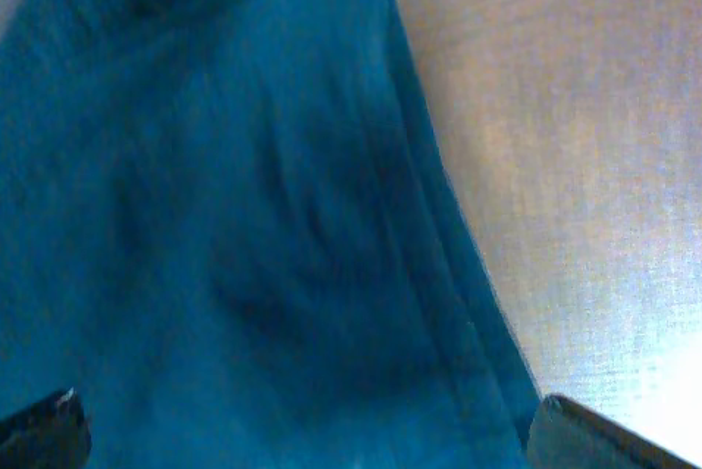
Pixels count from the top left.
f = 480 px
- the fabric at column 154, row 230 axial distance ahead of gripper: 4 in
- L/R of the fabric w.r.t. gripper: left
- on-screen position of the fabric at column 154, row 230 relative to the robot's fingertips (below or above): above
